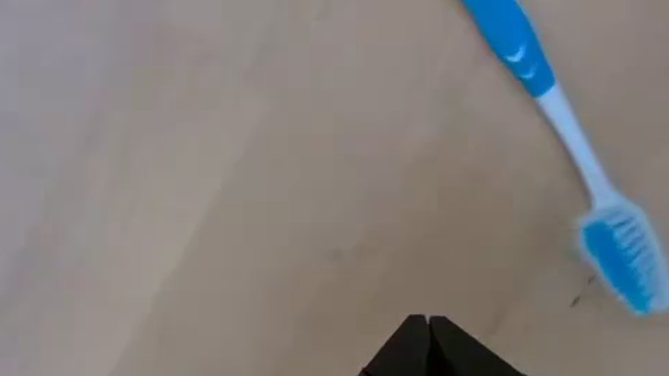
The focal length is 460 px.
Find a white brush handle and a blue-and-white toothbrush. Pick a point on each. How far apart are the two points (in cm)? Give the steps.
White brush handle: at (554, 104), depth ≈ 12.6 cm
Blue-and-white toothbrush: at (620, 246), depth ≈ 12.9 cm
Offset across the image ≈ 4.4 cm
Depth offset = 12.9 - 12.6 = 0.3 cm
Distance = √(offset across the image² + depth offset²) = √(4.4² + 0.3²) = 4.4 cm
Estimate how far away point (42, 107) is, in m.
0.148
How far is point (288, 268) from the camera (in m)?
0.144
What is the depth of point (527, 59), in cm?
12.4
